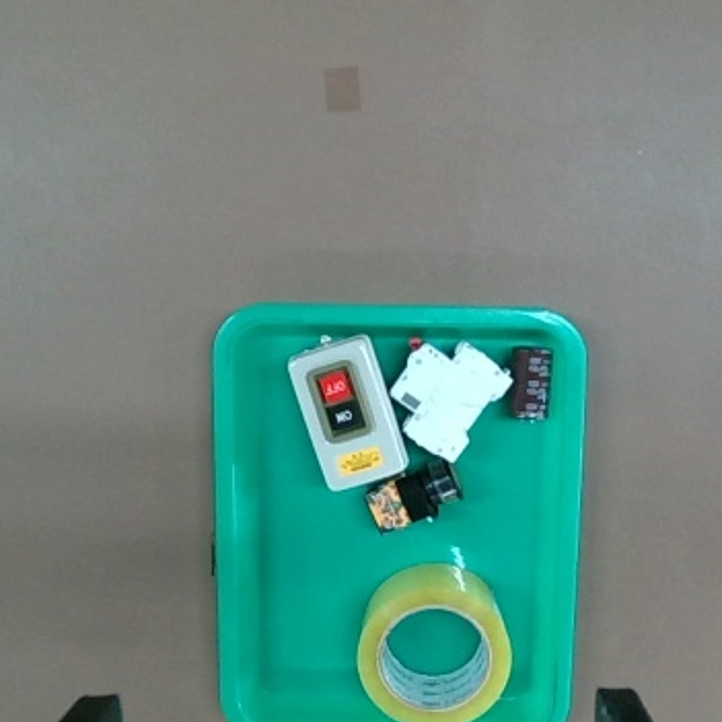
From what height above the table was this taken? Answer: The camera is at 58.1cm.
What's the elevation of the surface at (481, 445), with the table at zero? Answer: It's 0.0cm up.
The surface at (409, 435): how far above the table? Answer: Its height is 3.7cm.
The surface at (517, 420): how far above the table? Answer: It's 2.1cm up.
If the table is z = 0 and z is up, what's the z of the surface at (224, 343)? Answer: It's 2.2cm up.
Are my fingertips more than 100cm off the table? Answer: No.
